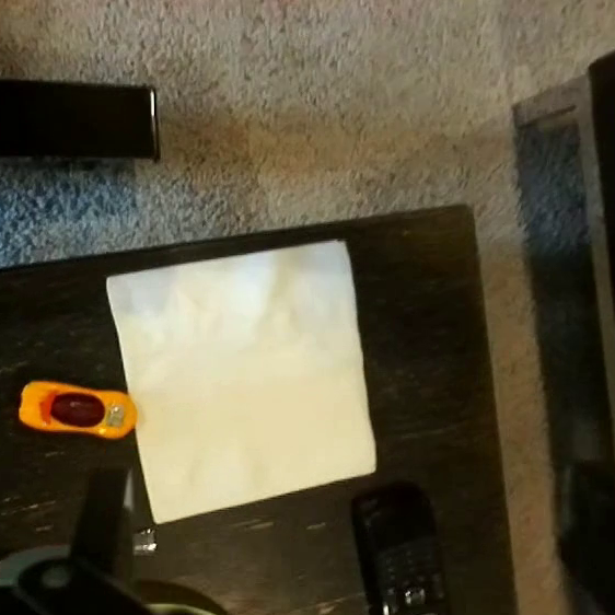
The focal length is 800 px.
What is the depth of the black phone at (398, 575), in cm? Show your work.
True size ≈ 5.7 cm
Edges: (363, 582), (442, 568)
Size in pixels = √((442 - 363)² + (582 - 568)²) = 80 px
Distance = focal length · true size / size in pixels = 800 · 5.7 / 80 = 57.0 cm
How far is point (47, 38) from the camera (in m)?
0.916
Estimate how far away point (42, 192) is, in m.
0.940
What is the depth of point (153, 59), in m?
0.967
